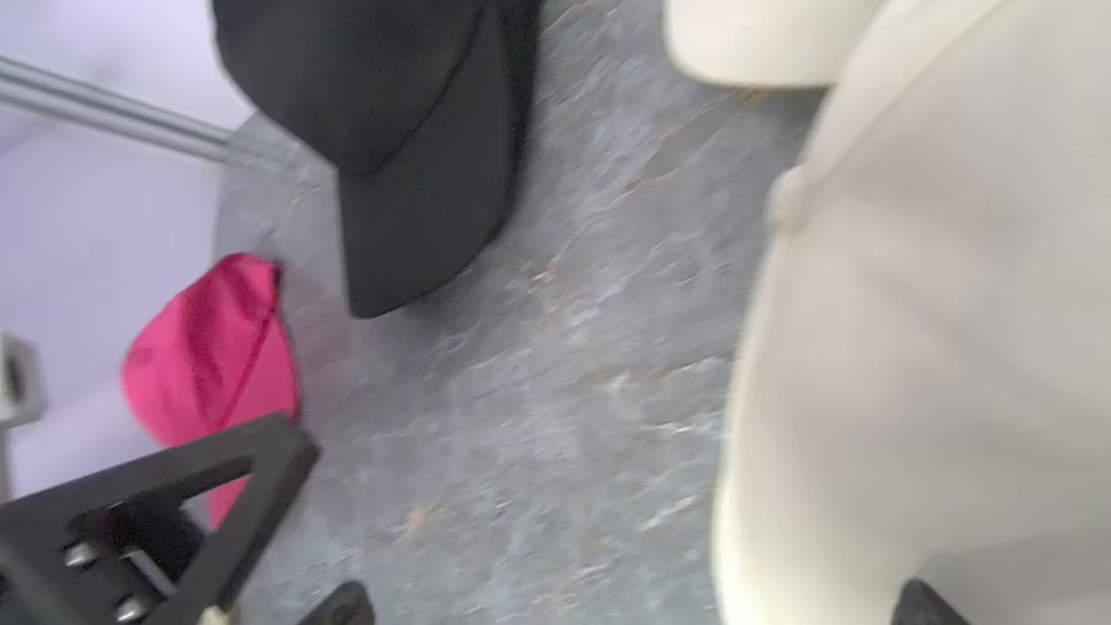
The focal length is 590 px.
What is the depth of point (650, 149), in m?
0.258
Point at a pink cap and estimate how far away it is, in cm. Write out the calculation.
Pixel: (208, 362)
Edges: (123, 368), (285, 331)
Apparent size = sqrt((285 - 123)^2 + (368 - 331)^2) = 166 px
Actual size: about 13.7 cm
Distance = focal length * actual size / apparent size = 590 * 13.7 / 166 = 48.7 cm
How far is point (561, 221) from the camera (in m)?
0.289
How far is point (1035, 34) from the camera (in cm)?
9.3
